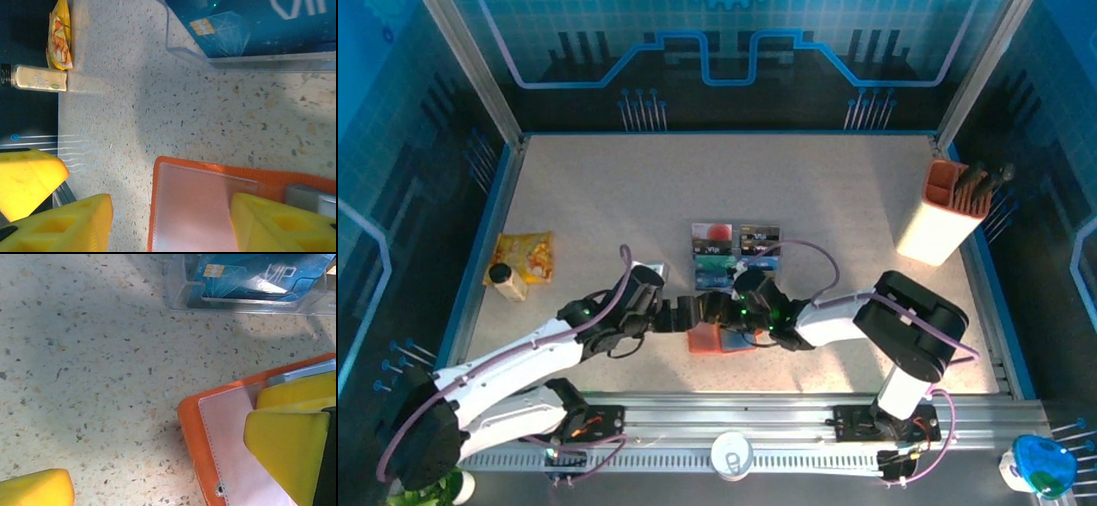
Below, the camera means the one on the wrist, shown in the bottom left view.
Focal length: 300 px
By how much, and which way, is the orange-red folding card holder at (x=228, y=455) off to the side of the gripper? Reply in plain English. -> Taken left-right from the claw, the orange-red folding card holder at (x=228, y=455) is located 0.3 inches right.
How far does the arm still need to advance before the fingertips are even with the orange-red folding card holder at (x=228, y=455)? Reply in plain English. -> Along the tool axis, the orange-red folding card holder at (x=228, y=455) sits beyond the tool tip by 2.3 inches.
